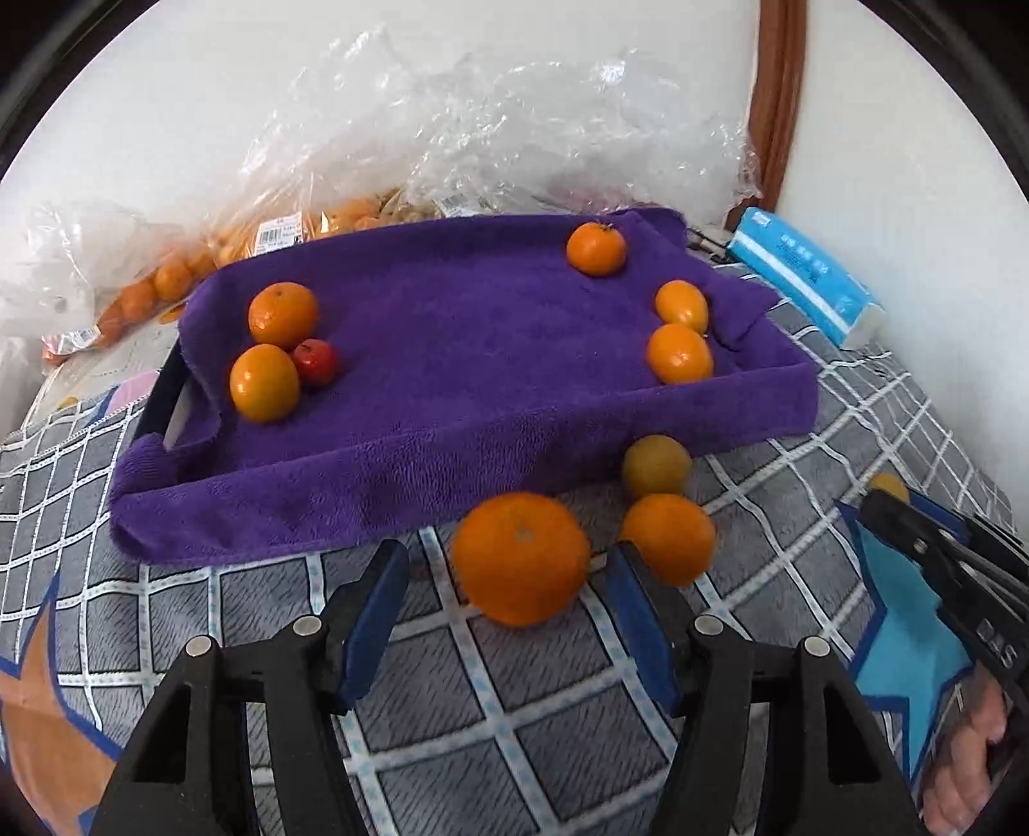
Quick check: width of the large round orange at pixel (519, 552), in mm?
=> I'd say 37 millimetres.
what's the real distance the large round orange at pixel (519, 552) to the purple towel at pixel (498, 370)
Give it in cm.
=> About 10.6 centimetres apart.
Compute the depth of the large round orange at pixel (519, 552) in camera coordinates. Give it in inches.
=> 4.0 inches.
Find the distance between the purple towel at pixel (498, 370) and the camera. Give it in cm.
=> The depth is 18.6 centimetres.
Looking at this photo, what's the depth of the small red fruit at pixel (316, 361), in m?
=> Looks like 0.162 metres.
